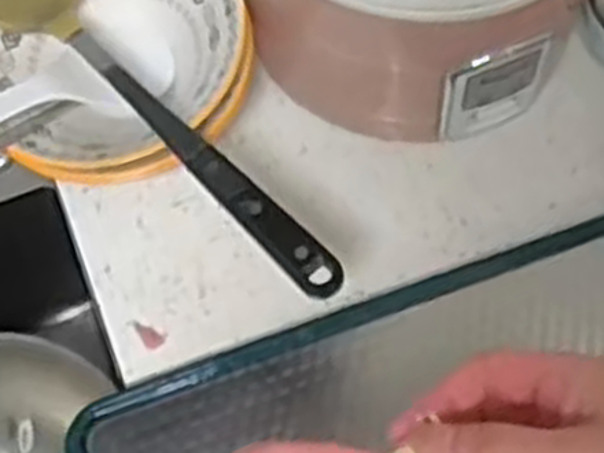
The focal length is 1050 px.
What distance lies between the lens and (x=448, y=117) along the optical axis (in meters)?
0.654

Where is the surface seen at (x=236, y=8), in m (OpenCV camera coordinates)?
(-0.041, -0.137, 0.658)

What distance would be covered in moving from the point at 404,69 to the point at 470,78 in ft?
0.151

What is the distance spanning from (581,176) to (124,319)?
320 mm

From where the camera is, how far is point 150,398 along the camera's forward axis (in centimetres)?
64.3

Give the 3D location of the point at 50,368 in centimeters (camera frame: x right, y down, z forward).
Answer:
(-18.7, 10.5, 81.9)

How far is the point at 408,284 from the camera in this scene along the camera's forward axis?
0.680 m

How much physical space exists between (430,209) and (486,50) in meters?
0.120

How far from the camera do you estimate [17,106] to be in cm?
64.9

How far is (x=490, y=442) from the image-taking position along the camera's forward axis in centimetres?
37.3

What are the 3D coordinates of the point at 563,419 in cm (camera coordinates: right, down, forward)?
(9.6, 7.1, 38.6)

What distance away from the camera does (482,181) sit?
71.2 cm

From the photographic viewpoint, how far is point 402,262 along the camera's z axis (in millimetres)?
683

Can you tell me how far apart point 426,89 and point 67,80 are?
22.1 centimetres

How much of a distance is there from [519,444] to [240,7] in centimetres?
37.8

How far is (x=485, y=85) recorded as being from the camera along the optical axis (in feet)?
2.051

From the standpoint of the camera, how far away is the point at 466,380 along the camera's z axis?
0.412 m
